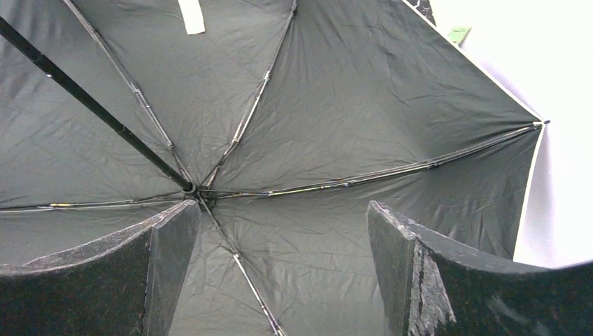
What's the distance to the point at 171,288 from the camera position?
117 mm

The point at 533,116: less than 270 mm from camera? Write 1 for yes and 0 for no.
0

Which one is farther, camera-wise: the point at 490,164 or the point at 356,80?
the point at 356,80

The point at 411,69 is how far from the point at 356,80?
83 mm

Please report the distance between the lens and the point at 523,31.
368 mm

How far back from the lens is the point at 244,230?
474 mm

